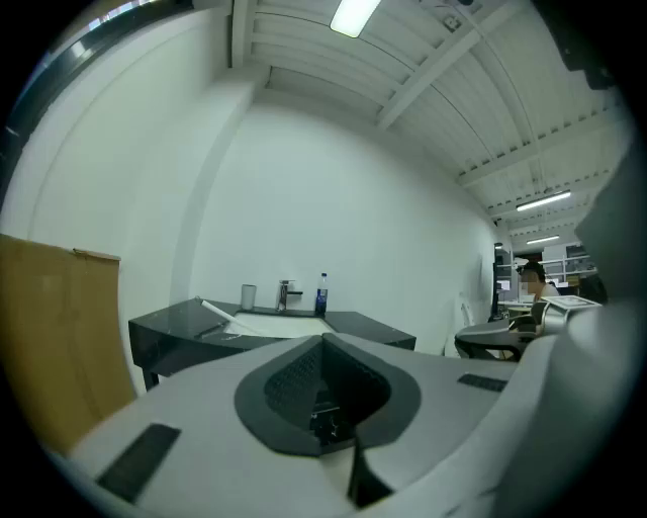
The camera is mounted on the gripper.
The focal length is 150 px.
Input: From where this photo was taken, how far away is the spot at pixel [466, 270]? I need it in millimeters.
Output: About 1944 mm from the camera.
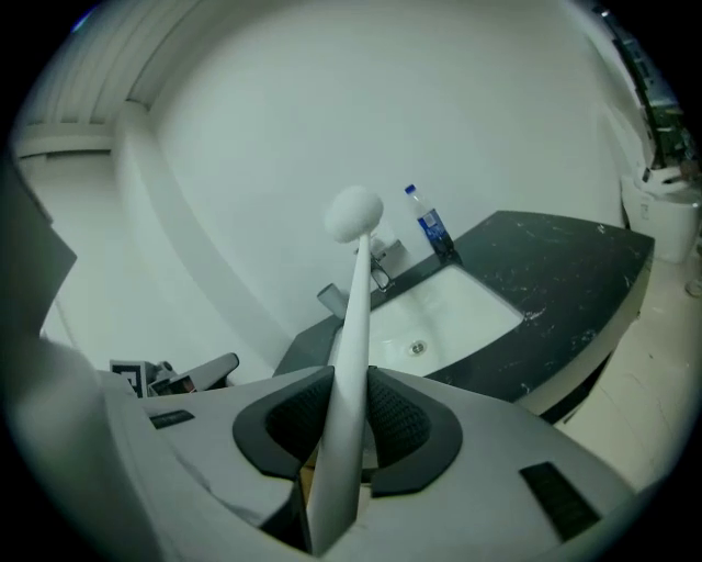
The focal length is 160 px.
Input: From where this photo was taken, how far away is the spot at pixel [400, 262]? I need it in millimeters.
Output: About 647 mm from the camera.
